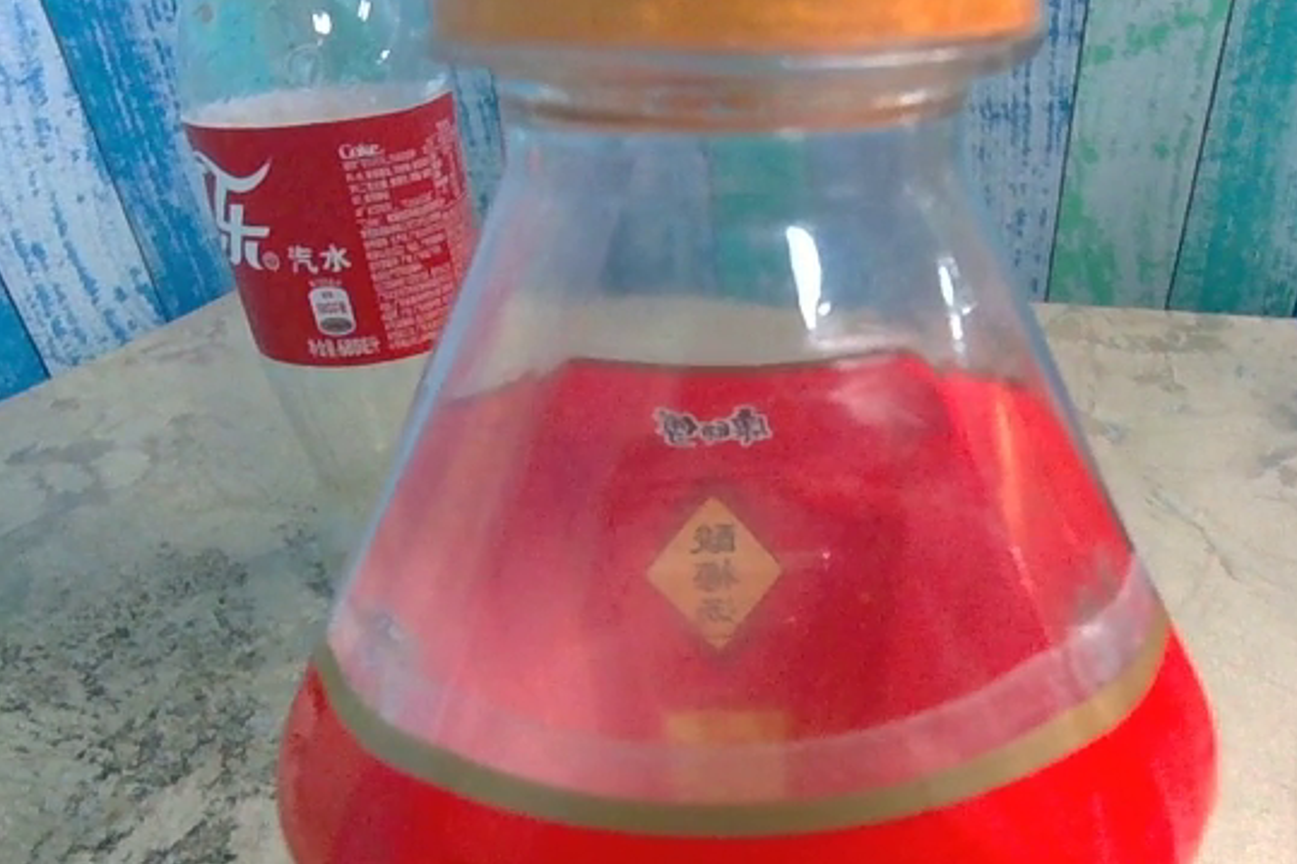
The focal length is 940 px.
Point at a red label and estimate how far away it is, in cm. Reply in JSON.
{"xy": [342, 217], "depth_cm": 24.2}
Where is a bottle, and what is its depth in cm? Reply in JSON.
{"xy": [316, 97], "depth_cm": 23.0}
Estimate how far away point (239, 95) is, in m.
0.229
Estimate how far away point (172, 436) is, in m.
0.468
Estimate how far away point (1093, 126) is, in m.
0.594
